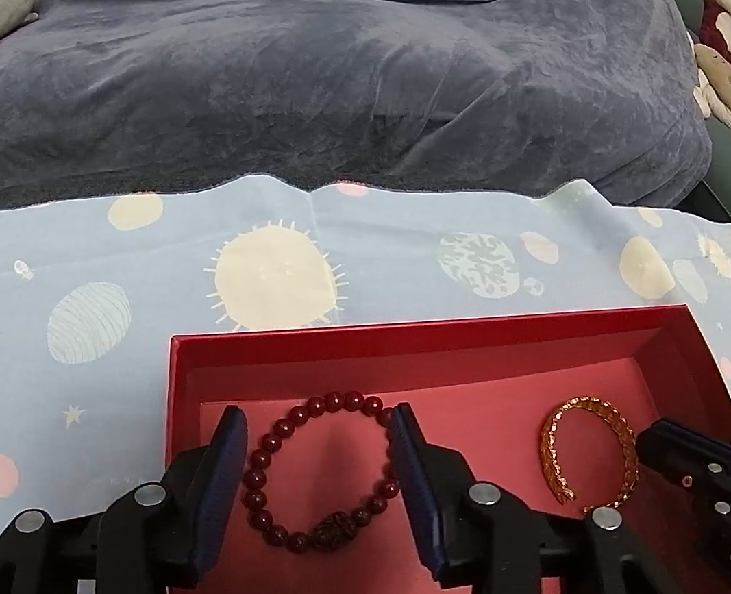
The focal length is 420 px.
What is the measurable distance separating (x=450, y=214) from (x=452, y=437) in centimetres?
14.3

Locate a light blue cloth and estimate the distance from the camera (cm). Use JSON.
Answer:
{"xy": [42, 338], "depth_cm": 15.5}

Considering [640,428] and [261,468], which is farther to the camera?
[640,428]

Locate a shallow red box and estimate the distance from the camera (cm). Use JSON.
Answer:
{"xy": [418, 331], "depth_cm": 14.4}

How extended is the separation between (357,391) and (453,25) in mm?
871

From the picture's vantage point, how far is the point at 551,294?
23.7cm

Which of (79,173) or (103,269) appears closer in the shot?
(103,269)

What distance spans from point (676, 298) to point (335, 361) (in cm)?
24.2

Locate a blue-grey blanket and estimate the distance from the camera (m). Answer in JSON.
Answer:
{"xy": [316, 30], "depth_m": 0.584}

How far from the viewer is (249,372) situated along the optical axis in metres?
0.142

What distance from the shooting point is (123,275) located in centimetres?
18.7

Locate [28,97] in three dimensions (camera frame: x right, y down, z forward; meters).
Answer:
(-0.518, -0.324, 0.450)

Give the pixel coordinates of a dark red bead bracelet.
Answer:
(255, 479)

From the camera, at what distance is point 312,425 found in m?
0.158

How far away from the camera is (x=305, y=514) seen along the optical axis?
136 mm

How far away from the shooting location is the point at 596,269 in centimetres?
25.7

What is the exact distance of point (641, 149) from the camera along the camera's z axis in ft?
2.535

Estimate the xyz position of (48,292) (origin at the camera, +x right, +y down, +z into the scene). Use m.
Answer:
(-0.160, -0.003, 0.171)

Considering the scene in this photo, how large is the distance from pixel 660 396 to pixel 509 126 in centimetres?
62.9

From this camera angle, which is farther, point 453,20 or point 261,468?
point 453,20

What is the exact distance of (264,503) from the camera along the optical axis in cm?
13.4
